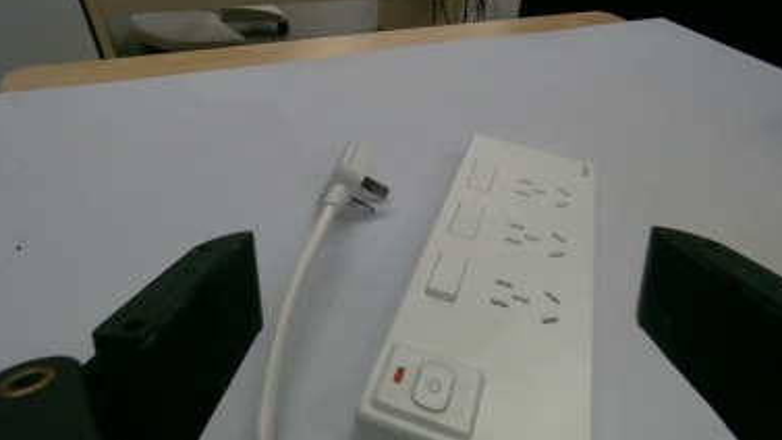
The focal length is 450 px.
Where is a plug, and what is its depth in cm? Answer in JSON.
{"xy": [349, 177], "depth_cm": 25.2}
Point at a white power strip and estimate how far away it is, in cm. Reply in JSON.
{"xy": [478, 399], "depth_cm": 16.8}
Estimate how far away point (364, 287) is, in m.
0.24
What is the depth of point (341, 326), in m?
0.22
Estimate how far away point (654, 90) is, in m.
0.47
